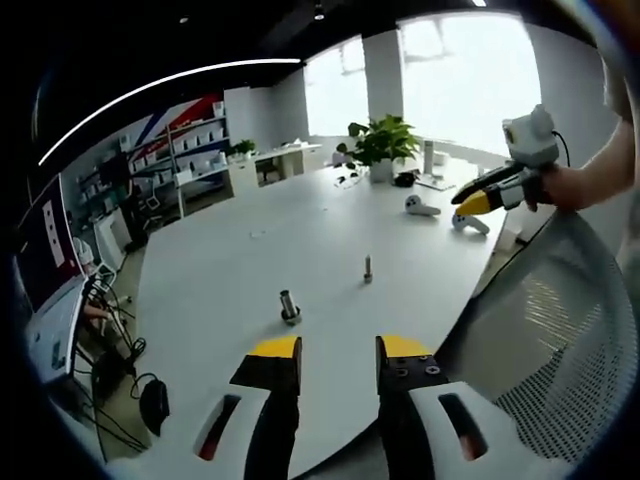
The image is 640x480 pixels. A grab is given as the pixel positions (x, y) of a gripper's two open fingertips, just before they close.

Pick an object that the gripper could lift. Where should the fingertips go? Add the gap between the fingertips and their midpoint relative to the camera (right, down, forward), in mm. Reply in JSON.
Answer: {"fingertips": [[271, 310], [306, 300]], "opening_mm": 63, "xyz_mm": [-81, 106, 348]}

